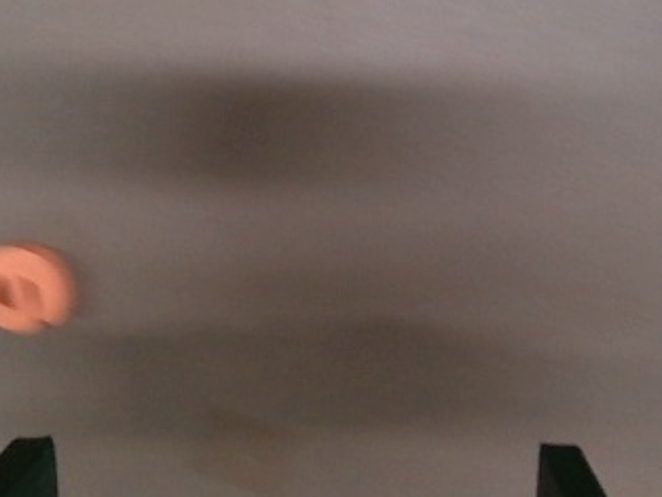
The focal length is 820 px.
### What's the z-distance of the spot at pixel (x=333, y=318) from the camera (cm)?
24.8

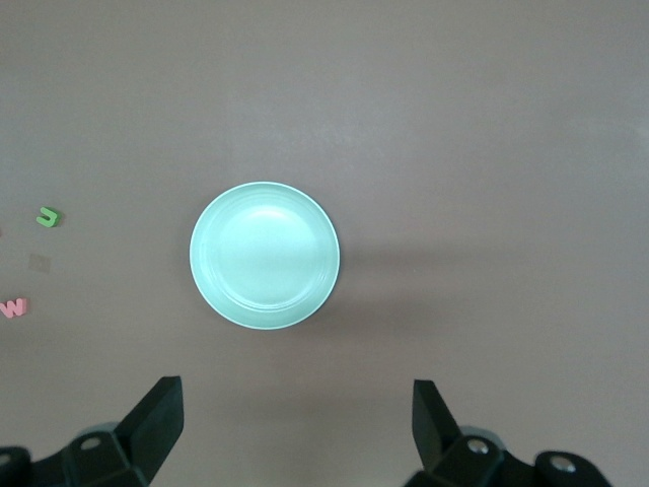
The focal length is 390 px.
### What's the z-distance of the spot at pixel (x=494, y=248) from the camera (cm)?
53.5

